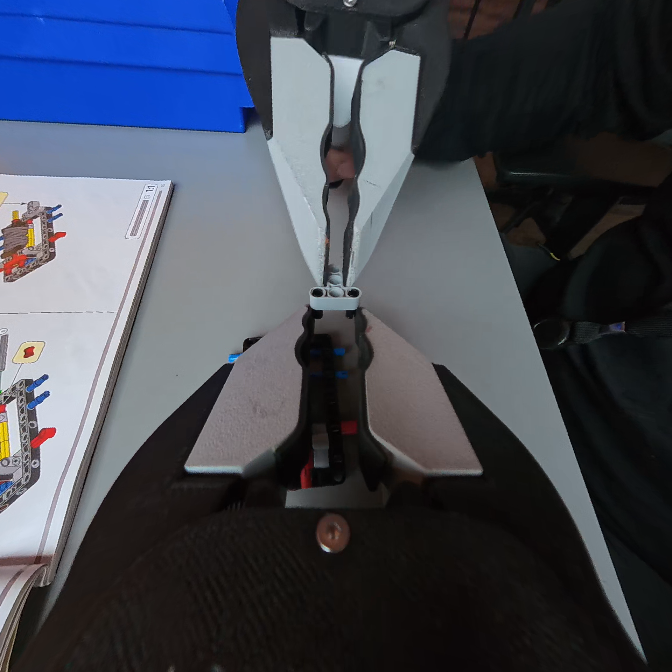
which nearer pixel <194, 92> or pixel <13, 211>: pixel <13, 211>
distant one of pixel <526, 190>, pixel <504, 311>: pixel <526, 190>
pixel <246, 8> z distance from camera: 0.11 m
